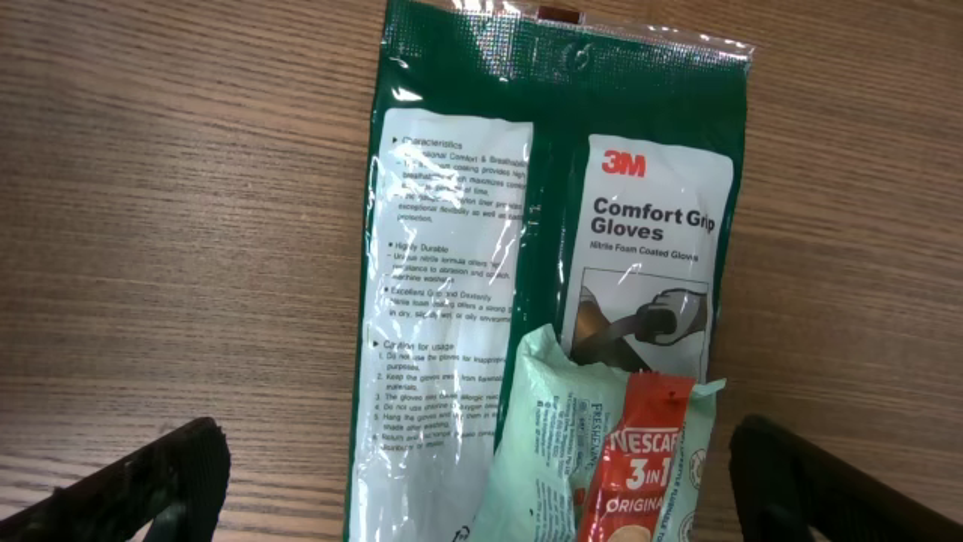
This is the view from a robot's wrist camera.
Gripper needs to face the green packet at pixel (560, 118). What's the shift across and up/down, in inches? 1.1 inches to the right; 1.8 inches up.
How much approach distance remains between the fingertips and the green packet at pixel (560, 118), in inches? Roughly 4.2 inches.
